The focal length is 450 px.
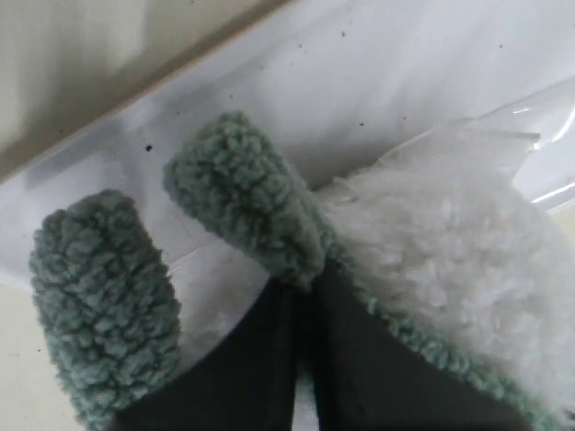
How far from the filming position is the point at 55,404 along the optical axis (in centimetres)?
31.7

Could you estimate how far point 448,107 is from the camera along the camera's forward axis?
0.169 metres

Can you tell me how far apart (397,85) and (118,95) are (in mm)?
90

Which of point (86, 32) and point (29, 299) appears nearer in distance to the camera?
point (86, 32)

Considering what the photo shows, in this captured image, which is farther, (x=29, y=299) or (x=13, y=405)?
(x=13, y=405)

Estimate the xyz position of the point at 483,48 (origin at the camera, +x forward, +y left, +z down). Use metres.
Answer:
(0.149, -0.065, -0.055)

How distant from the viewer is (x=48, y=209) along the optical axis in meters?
0.158

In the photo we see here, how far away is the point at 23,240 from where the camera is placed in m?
0.167

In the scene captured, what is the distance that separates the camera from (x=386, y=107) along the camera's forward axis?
0.524ft

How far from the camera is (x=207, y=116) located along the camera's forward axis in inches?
5.58

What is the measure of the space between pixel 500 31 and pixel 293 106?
7.1 centimetres

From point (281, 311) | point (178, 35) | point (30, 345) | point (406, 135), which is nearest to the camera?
point (281, 311)

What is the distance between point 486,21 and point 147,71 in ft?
0.341

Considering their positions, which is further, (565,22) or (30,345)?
(30,345)

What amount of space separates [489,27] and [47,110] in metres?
0.135

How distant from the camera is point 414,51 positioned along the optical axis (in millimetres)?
143

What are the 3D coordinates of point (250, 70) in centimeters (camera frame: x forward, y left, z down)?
(13.2, 1.1, -4.3)

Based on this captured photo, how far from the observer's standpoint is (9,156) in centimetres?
13.5

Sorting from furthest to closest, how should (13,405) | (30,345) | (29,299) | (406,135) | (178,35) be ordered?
(13,405), (30,345), (29,299), (406,135), (178,35)

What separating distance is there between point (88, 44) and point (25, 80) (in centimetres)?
2.0

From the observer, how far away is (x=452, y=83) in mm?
159

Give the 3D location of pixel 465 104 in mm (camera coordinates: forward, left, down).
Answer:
(170, -67, -42)
